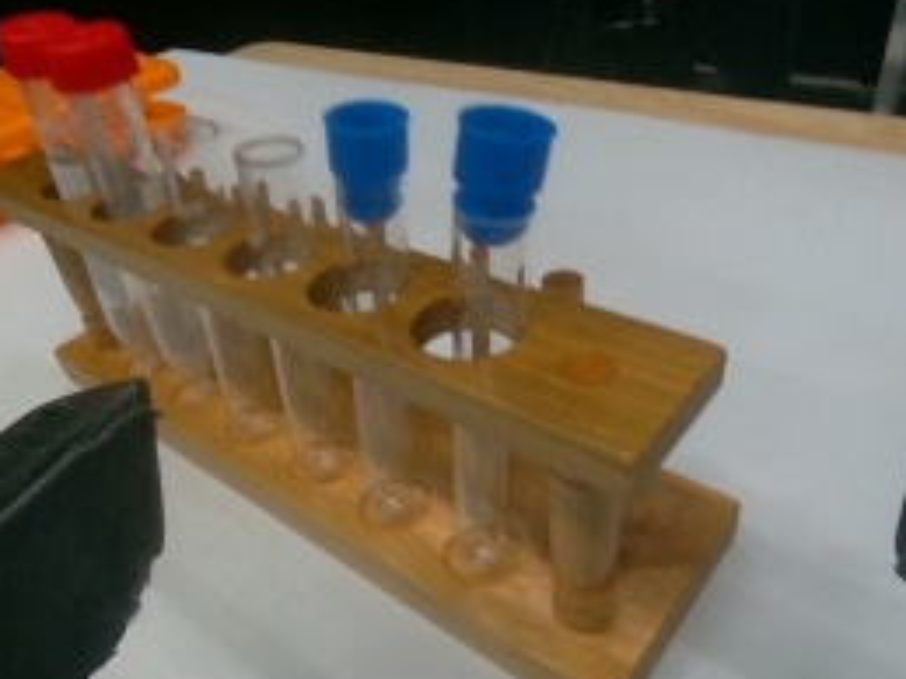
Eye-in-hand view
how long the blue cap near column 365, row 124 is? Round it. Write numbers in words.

Two centimetres.

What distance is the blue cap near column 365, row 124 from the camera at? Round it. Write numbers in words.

Fifteen centimetres.

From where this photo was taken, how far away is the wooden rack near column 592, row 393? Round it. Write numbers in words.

Thirteen centimetres.

